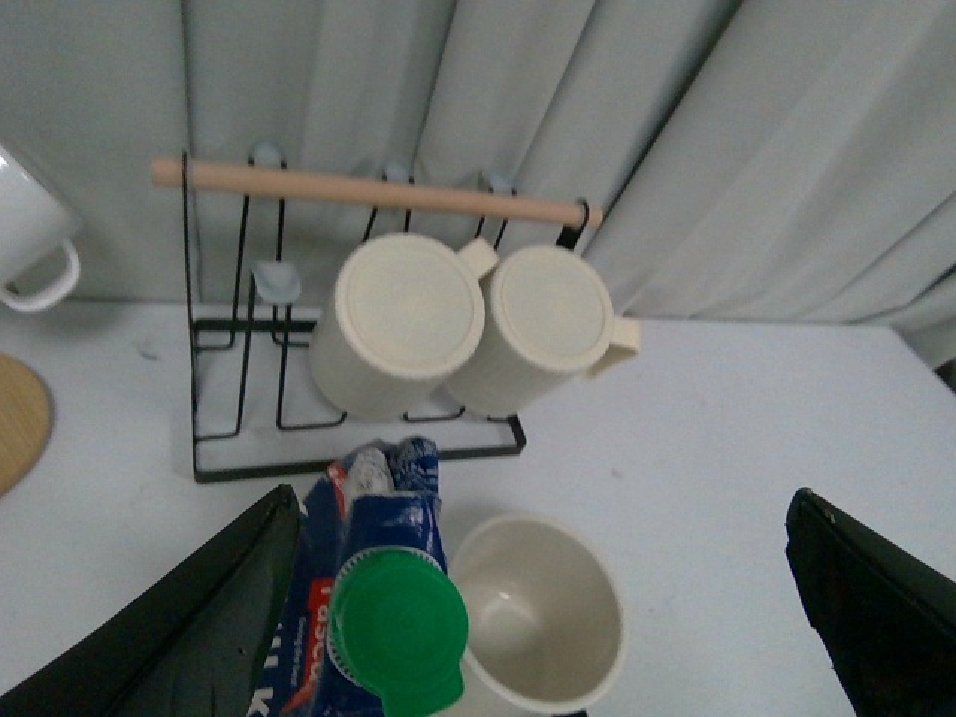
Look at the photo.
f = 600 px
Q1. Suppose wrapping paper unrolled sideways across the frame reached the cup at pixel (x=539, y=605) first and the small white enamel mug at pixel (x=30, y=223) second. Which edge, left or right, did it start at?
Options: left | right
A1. right

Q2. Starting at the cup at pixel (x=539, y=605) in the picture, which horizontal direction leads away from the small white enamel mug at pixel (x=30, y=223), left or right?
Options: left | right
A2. right

